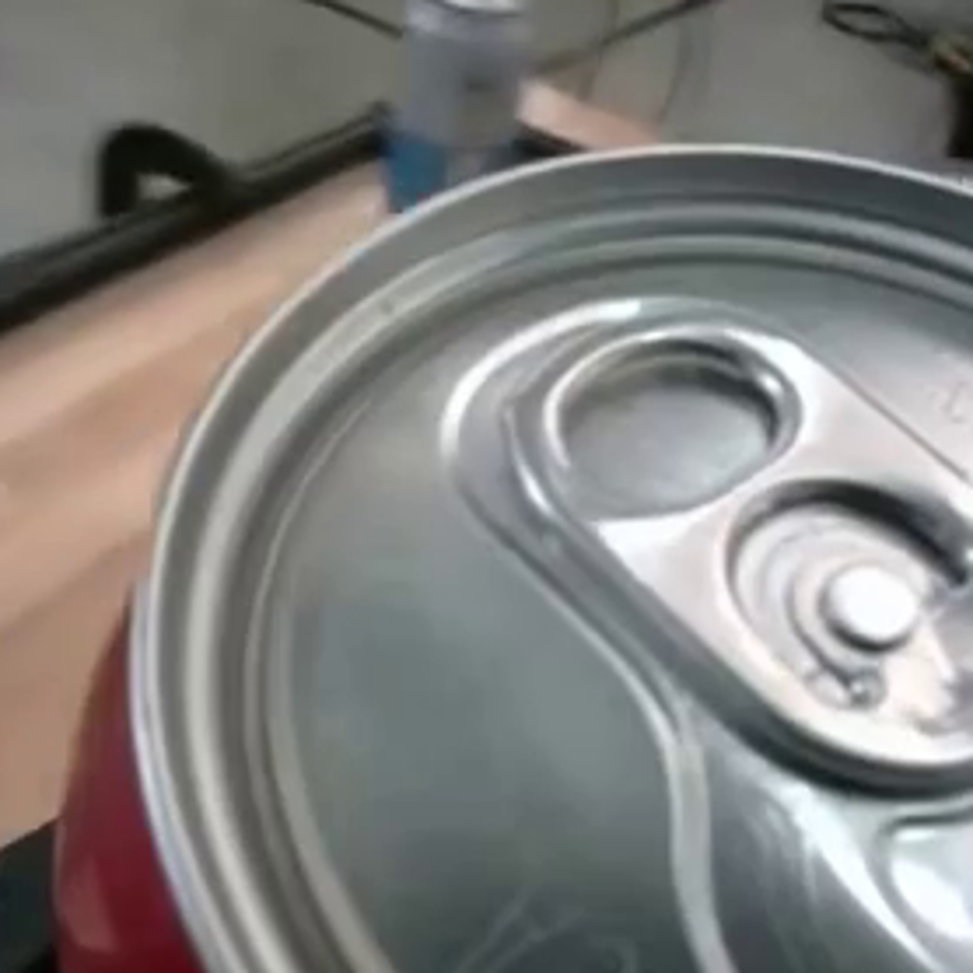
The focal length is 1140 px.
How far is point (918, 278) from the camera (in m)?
0.086
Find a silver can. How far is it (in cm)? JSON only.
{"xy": [467, 36], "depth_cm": 52.3}
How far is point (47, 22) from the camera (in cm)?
293.9
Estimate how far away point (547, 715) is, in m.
0.062
